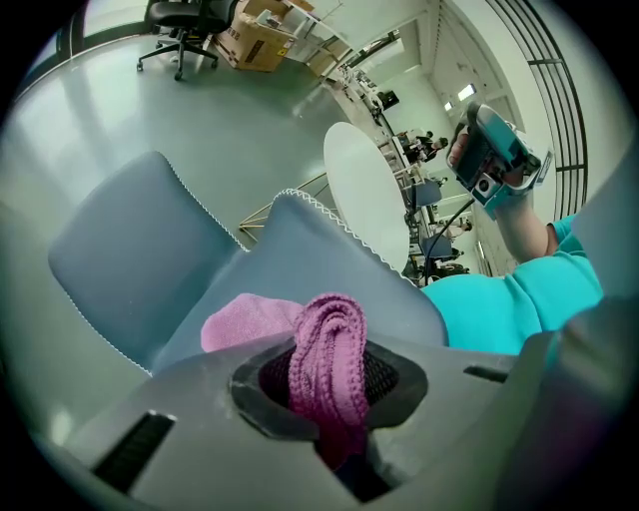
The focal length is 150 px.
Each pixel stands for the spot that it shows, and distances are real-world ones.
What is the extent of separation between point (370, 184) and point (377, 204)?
58 mm

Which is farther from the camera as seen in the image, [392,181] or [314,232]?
[392,181]

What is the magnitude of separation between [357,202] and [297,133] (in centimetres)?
128.7

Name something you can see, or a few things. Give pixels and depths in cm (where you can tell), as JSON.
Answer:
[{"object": "seat", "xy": [130, 250]}, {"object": "pink cloth", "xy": [326, 354]}, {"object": "backrest", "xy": [329, 264], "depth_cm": 15.0}, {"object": "white table", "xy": [364, 190], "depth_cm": 34.6}]

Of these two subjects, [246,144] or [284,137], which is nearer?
[246,144]

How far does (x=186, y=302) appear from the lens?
0.242 metres

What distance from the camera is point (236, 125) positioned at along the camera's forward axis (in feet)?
2.448

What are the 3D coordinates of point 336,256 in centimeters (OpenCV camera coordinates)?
(1.5, 0.3, 14.6)

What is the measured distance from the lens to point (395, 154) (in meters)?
1.882

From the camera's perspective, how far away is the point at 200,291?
265 millimetres

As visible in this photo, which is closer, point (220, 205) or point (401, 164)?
point (220, 205)

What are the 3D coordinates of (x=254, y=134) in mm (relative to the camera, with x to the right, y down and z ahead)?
(-470, -836, 839)

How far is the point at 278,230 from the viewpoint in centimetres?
20.0

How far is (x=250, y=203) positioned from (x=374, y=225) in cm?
73.8

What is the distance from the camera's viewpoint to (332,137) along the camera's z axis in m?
0.292

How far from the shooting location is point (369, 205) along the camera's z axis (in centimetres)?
35.3

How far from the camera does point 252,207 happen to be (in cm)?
80.9

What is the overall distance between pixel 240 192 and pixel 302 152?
0.699 metres
